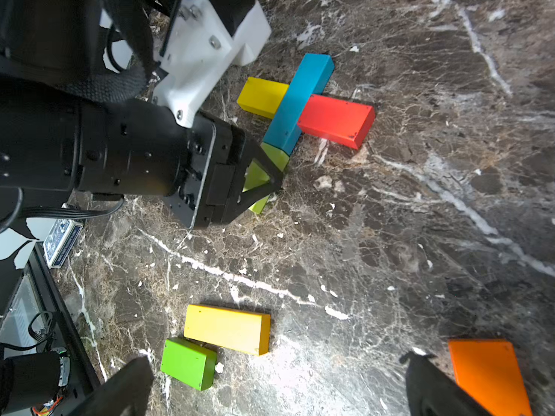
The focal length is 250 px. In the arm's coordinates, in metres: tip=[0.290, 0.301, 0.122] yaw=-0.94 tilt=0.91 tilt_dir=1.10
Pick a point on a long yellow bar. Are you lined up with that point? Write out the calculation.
Long yellow bar: at (235, 329)
Spot straight below the gripper: (350, 342)
Error right in the image ≈ -0.095 m
Error up in the image ≈ 0.007 m
Image right, in the arm's axes = (cos(yaw), sin(yaw)) = (cos(-0.94), sin(-0.94)) = (0.590, -0.808)
Image up, in the arm's axes = (-sin(yaw), cos(yaw)) = (0.808, 0.590)
Move = error right · image right + error up · image up = -0.095 · (0.590, -0.808) + 0.007 · (0.808, 0.590) = (-0.050, 0.081) m
Target = tip + move = (0.290, 0.301) + (-0.050, 0.081) = (0.240, 0.382) m
Length of the move = √((-0.050)² + 0.081²) = 0.095 m
Lined up (within 0.02 m)? 0.095 ≥ 0.02, so no
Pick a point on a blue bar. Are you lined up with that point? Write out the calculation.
Blue bar: at (315, 69)
Spot straight below the gripper: (350, 342)
Error right in the image ≈ -0.006 m
Error up in the image ≈ 0.220 m
Image right, in the arm's axes = (cos(yaw), sin(yaw)) = (cos(-0.94), sin(-0.94)) = (0.590, -0.808)
Image up, in the arm's axes = (-sin(yaw), cos(yaw)) = (0.808, 0.590)
Move = error right · image right + error up · image up = -0.006 · (0.590, -0.808) + 0.220 · (0.808, 0.590) = (0.174, 0.135) m
Target = tip + move = (0.290, 0.301) + (0.174, 0.135) = (0.464, 0.436) m
Length of the move = √(0.174² + 0.135²) = 0.220 m
Lined up (within 0.02 m)? 0.220 ≥ 0.02, so no
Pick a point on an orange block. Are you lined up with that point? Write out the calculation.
Orange block: at (488, 376)
Spot straight below the gripper: (350, 342)
Error right in the image ≈ 0.075 m
Error up in the image ≈ -0.010 m
Image right, in the arm's axes = (cos(yaw), sin(yaw)) = (cos(-0.94), sin(-0.94)) = (0.590, -0.808)
Image up, in the arm's axes = (-sin(yaw), cos(yaw)) = (0.808, 0.590)
Move = error right · image right + error up · image up = 0.075 · (0.590, -0.808) + (-0.010) · (0.808, 0.590) = (0.036, -0.067) m
Target = tip + move = (0.290, 0.301) + (0.036, -0.067) = (0.326, 0.234) m
Length of the move = √(0.036² + (-0.067)²) = 0.076 m
Lined up (within 0.02 m)? 0.076 ≥ 0.02, so no
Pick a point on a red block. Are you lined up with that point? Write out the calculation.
Red block: at (333, 119)
Spot straight below the gripper: (350, 342)
Error right in the image ≈ 0.006 m, after correcting for the viewing angle (in raw pixels, the point is left of the landing spot)
Error up in the image ≈ 0.165 m
Image right, in the arm's axes = (cos(yaw), sin(yaw)) = (cos(-0.94), sin(-0.94)) = (0.590, -0.808)
Image up, in the arm's axes = (-sin(yaw), cos(yaw)) = (0.808, 0.590)
Move = error right · image right + error up · image up = 0.006 · (0.590, -0.808) + 0.165 · (0.808, 0.590) = (0.137, 0.093) m
Target = tip + move = (0.290, 0.301) + (0.137, 0.093) = (0.427, 0.394) m
Length of the move = √(0.137² + 0.093²) = 0.166 m
Lined up (within 0.02 m)? 0.166 ≥ 0.02, so no
